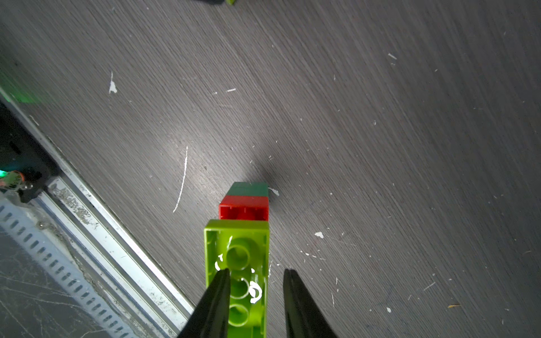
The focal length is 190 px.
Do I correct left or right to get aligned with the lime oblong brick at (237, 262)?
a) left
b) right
a

